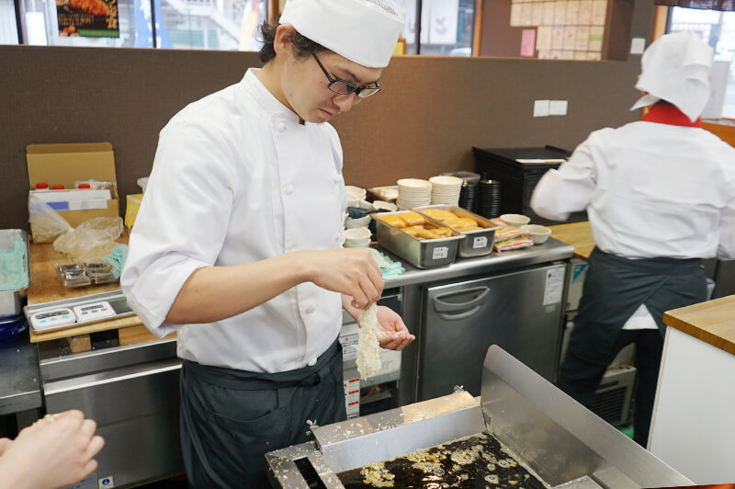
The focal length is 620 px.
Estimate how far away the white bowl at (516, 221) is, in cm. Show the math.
Edge pixels: (499, 218), (530, 218)
Physical span ≈ 15.1 cm
Span in pixels = 530 − 499 = 31 px
Distance from the camera = focal length × physical span / span in pixels = 620 × 15.1 / 31 = 302.0 cm
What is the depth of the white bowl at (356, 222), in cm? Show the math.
Edge pixels: (345, 222), (371, 220)
Physical span ≈ 11.5 cm
Span in pixels = √((371 − 345)² + (222 − 220)²) = 26 px
Distance from the camera = focal length × physical span / span in pixels = 620 × 11.5 / 26 = 274.2 cm
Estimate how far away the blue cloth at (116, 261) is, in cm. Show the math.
Edge pixels: (125, 244), (114, 278)
Physical span ≈ 12.4 cm
Span in pixels = √((125 − 114)² + (278 − 244)²) = 36 px
Distance from the camera = focal length × physical span / span in pixels = 620 × 12.4 / 36 = 213.6 cm
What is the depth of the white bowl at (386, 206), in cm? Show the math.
Edge pixels: (372, 205), (397, 207)
Physical span ≈ 11.9 cm
Span in pixels = √((397 − 372)² + (207 − 205)²) = 25 px
Distance from the camera = focal length × physical span / span in pixels = 620 × 11.9 / 25 = 295.1 cm
